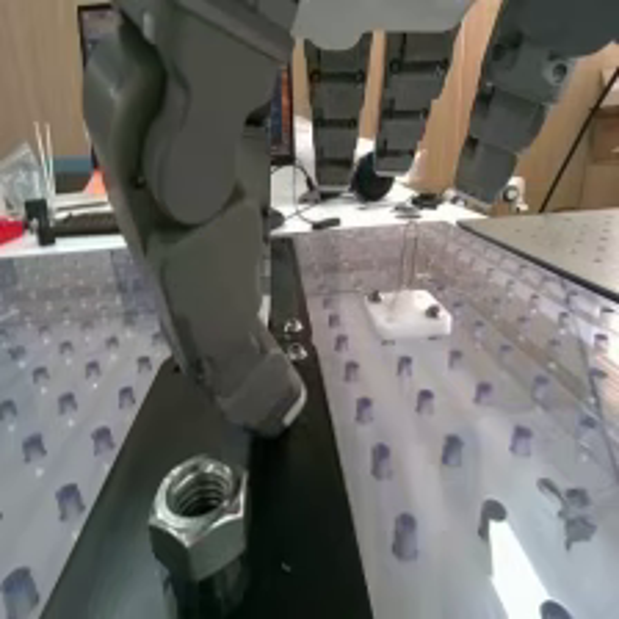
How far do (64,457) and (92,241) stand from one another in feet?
2.43

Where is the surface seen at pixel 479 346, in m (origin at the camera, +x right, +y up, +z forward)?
(0.079, -0.014, 0.180)

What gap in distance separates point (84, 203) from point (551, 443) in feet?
4.59

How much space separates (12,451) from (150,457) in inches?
2.40

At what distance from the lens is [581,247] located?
1.047 ft

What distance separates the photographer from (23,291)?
28.6 cm

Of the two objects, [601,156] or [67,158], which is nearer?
[67,158]

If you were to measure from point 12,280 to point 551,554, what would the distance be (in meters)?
0.38

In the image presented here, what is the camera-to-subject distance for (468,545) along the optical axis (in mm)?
95

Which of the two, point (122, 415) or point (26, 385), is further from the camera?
point (26, 385)

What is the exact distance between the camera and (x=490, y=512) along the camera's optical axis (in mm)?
103

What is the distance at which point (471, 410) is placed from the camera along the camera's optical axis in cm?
14.1

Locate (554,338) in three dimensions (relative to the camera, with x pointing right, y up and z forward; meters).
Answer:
(0.118, -0.011, 0.184)

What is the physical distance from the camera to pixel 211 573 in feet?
0.24

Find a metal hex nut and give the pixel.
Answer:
(197, 518)

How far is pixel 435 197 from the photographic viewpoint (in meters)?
0.91

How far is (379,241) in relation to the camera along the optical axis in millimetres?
360

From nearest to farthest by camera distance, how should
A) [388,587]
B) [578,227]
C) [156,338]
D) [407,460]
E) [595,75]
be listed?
1. [388,587]
2. [407,460]
3. [156,338]
4. [578,227]
5. [595,75]
